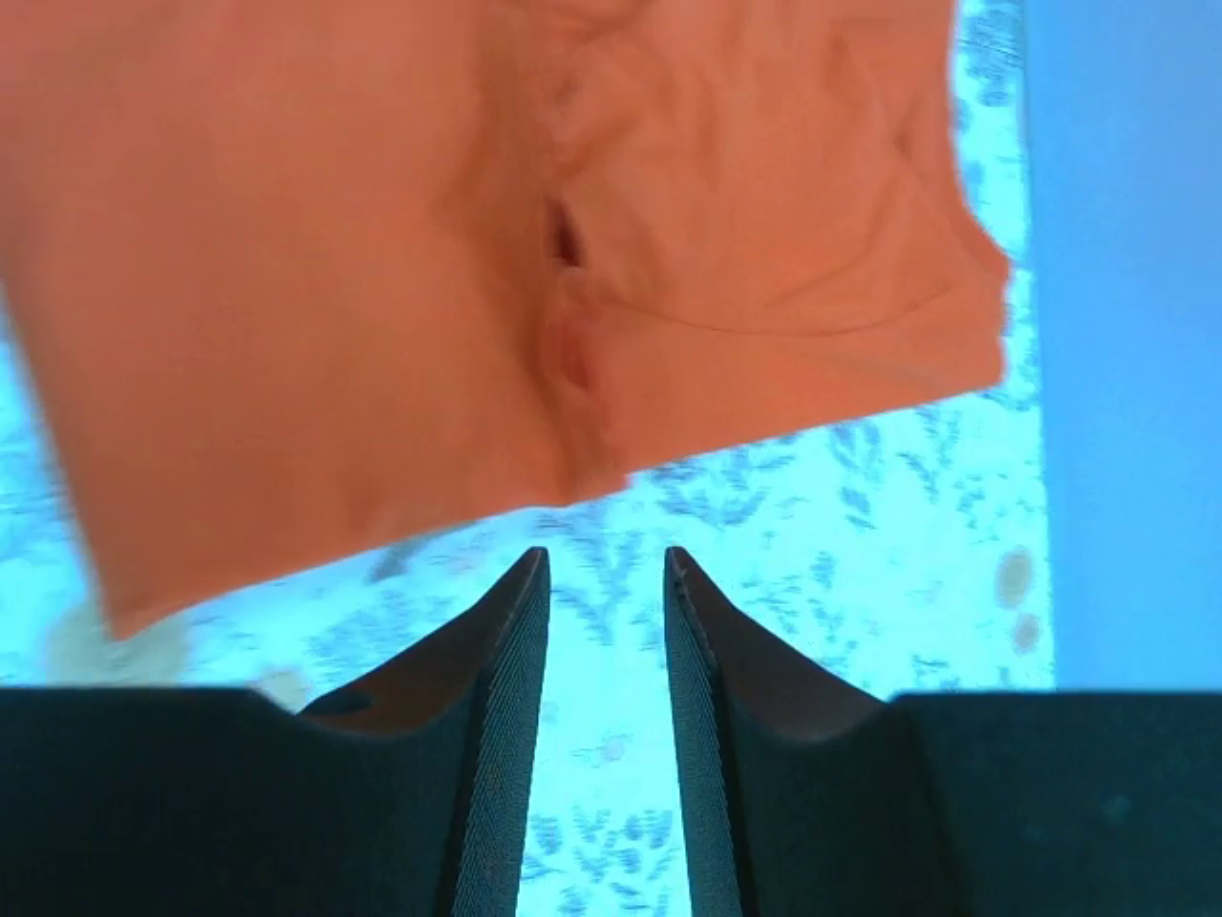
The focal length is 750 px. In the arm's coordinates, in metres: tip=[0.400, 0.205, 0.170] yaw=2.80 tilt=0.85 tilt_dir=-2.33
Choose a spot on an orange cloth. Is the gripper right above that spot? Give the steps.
Orange cloth: at (312, 335)
Spot straight below the gripper: (446, 478)
Offset right in the image ≈ -0.044 m
Offset up in the image ≈ 0.052 m
Image right, in the arm's axes = (cos(yaw), sin(yaw)) = (cos(2.80), sin(2.80)) = (-0.942, 0.335)
Image up, in the arm's axes = (-sin(yaw), cos(yaw)) = (-0.335, -0.942)
Move = offset right × image right + offset up × image up = -0.044 × (-0.942, 0.335) + 0.052 × (-0.335, -0.942) = (0.024, -0.064) m
Target = tip + move = (0.400, 0.205) + (0.024, -0.064) = (0.424, 0.141) m
Distance to move = √(0.024² + (-0.064)²) = 0.068 m
Lined up (within 0.02 m)? 0.068 ≥ 0.02, so no
